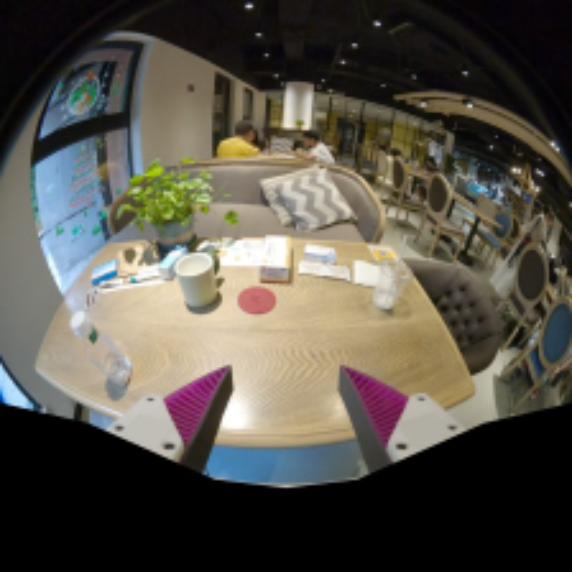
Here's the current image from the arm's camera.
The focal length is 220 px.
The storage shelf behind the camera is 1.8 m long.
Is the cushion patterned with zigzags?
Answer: Yes, it has zigzags.
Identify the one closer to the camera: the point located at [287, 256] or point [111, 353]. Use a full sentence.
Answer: In the comparison between the point located at [287, 256] and point [111, 353], the closer to the camera is point [111, 353].
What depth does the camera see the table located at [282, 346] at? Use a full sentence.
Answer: The table located at [282, 346] sits 16.7 inches from the camera.
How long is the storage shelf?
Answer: The storage shelf is 1.8 m long.
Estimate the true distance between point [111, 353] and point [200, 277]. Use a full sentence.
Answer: A straight line from point [111, 353] to point [200, 277] would be 9.5 inches long.
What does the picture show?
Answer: A gripper with two jaws reaches toward a wooden table in a café-like room, with other seating and people in the background.
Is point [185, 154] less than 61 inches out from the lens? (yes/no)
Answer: no
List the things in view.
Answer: Table, mug, plant, bottle, clear cup, red coaster, sofa, cushion, chairs, people.
